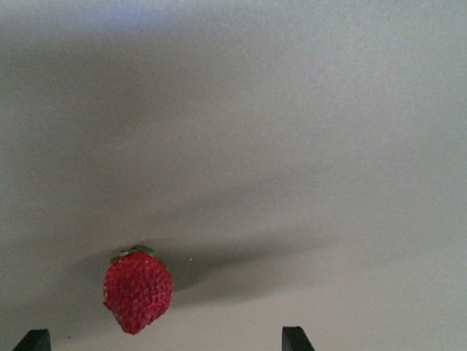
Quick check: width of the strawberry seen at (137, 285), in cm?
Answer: Just about 3.1 cm.
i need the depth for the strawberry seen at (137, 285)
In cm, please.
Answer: Looks like 16.6 cm.
